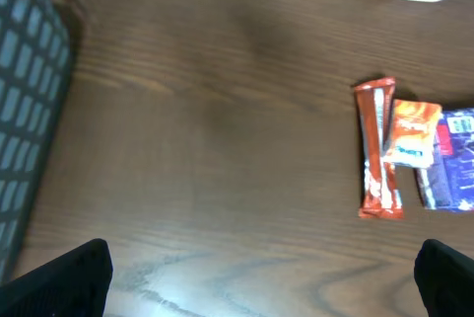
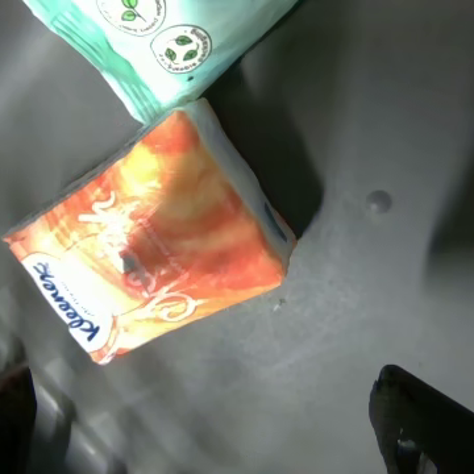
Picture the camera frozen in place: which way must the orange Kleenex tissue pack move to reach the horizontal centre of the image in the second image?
right
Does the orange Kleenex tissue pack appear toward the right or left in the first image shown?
right
